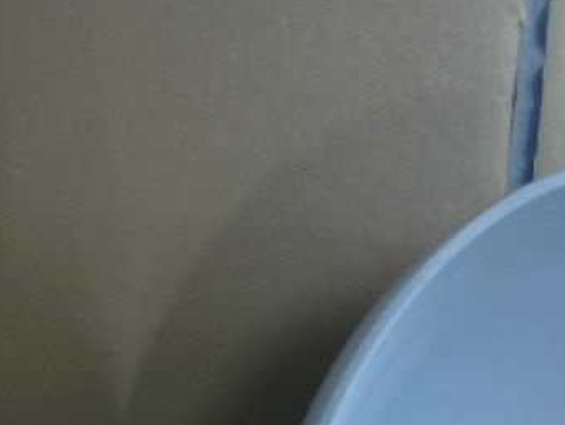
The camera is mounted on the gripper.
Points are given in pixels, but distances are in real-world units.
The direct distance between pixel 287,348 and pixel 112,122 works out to 6.4 cm.
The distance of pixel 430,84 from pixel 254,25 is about 5.0 cm.
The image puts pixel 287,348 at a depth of 17.3 cm.
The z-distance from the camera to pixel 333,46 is 17.8 cm.
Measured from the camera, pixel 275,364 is 17.1 cm away.
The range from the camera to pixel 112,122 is 15.1 cm.
